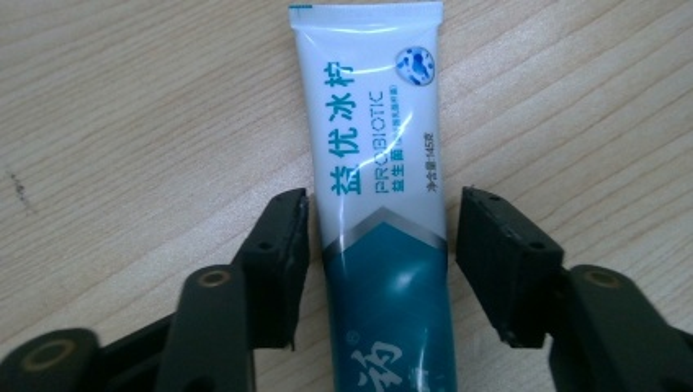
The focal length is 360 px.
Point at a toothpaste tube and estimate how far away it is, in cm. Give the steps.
Position in the image: (366, 44)
Edges: (316, 200), (442, 195)
Size in the image = sqrt((442 - 316)^2 + (200 - 195)^2) = 126 px
Real size ≈ 3.5 cm
Distance = focal length * real size / size in the image = 360 * 3.5 / 126 = 10.0 cm
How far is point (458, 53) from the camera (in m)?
0.11
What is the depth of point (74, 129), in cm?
11.9
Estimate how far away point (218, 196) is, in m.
0.12
